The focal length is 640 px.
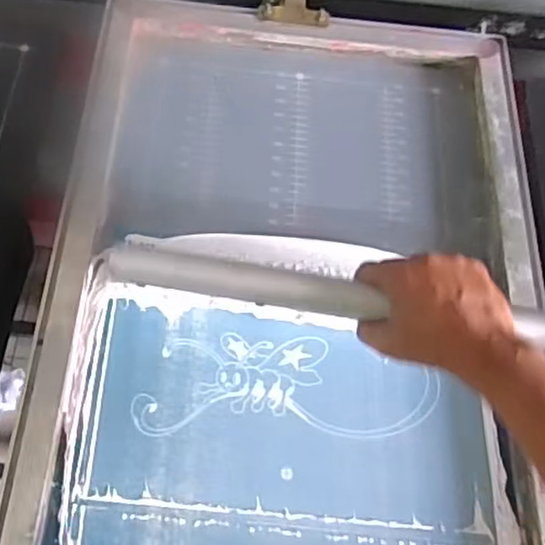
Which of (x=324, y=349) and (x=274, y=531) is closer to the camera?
(x=274, y=531)

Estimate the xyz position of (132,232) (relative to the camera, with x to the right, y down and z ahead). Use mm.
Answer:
(-140, -39, 617)

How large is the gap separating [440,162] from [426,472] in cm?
33.1

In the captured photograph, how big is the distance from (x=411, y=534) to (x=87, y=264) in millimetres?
369

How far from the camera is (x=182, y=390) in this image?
22.35 inches

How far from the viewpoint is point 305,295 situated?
1.669 feet

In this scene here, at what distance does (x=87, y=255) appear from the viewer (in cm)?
59.3

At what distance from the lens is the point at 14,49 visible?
710 millimetres

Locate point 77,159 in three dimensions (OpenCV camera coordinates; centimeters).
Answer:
(-19.8, -11.2, 62.7)

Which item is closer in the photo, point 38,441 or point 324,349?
point 38,441

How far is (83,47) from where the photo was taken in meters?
0.71

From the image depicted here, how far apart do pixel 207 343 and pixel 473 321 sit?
0.24 meters

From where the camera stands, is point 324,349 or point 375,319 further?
point 324,349

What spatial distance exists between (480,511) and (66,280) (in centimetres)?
41.2

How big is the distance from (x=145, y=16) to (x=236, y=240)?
0.29 meters

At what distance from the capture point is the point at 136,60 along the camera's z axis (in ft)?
2.27

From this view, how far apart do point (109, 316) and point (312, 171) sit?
265mm

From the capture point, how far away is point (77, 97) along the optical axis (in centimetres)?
68.4

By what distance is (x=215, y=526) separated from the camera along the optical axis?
520mm

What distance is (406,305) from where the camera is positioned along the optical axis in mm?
481

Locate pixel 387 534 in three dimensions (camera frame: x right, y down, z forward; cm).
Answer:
(9.2, 21.7, 53.8)
